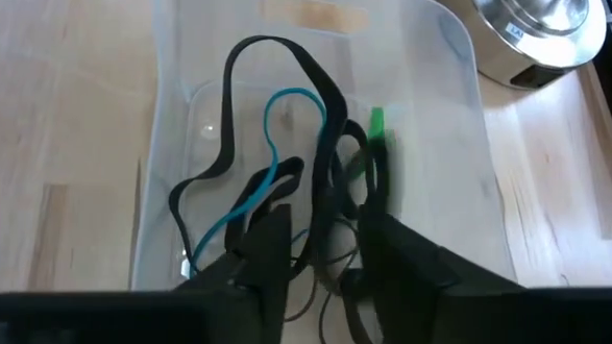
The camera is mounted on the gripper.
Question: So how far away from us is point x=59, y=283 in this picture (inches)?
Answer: About 6.3 in.

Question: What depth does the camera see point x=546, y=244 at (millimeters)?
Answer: About 236 mm.

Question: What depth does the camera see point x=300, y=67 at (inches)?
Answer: About 8.6 in.

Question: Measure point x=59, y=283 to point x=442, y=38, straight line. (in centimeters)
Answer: About 29.2 cm.

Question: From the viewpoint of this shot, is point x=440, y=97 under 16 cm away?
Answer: No.

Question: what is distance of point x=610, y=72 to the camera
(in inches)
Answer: About 11.4 in.

